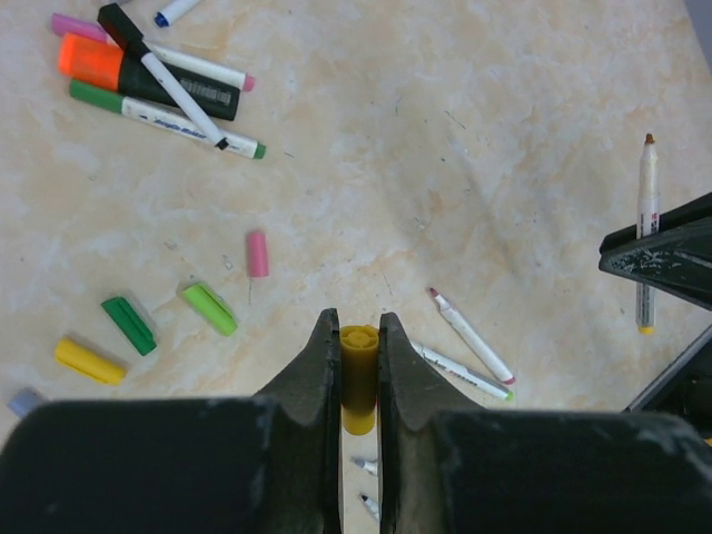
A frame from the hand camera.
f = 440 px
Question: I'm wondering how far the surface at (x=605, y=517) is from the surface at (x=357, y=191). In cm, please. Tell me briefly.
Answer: Close to 32.0 cm.

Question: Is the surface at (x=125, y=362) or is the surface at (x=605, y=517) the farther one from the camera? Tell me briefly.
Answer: My answer is the surface at (x=125, y=362).

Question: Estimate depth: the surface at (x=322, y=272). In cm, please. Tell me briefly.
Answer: Estimated at 32.6 cm.

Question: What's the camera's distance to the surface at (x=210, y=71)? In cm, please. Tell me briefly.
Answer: About 29.3 cm from the camera.

